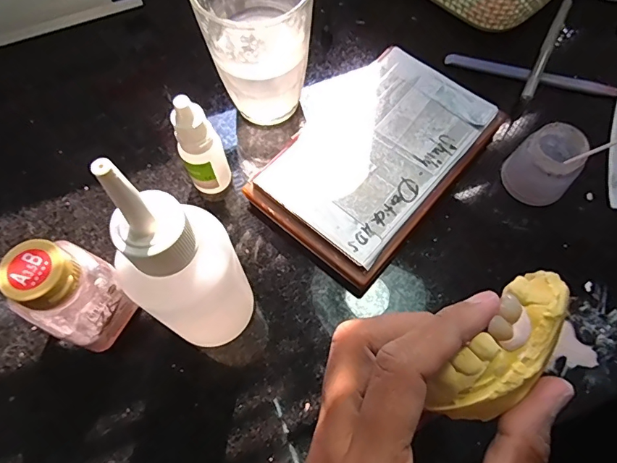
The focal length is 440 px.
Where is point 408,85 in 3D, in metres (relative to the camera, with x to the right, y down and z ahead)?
(0.067, -0.098, 0.298)

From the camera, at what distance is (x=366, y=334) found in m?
0.16

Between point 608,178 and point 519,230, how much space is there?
2.65 inches

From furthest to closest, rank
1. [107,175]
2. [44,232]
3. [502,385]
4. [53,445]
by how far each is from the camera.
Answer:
[44,232]
[53,445]
[502,385]
[107,175]

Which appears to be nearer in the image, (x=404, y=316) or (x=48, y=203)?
(x=404, y=316)

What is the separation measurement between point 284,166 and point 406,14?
18.5 centimetres

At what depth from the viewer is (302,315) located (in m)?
0.26

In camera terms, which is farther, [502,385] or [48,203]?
[48,203]

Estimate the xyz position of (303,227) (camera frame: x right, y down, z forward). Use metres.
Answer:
(-0.003, -0.002, 0.261)

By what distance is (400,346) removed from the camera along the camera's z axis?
148 mm

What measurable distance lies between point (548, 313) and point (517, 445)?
47 millimetres

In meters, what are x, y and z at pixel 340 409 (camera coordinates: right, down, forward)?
(0.011, 0.064, 0.159)

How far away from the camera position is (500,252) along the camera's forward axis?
0.27 metres

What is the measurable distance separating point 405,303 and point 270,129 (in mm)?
152

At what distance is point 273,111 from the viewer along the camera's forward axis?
0.30 metres

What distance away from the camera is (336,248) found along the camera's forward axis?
254 mm

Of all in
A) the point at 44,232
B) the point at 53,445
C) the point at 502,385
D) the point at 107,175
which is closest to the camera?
the point at 107,175

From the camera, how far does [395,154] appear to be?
27.7 cm

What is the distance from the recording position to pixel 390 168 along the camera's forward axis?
273 mm

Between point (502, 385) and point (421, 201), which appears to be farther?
point (421, 201)

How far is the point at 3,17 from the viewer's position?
33.4 centimetres

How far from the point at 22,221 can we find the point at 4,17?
0.17 metres

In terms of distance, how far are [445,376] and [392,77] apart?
21.1cm
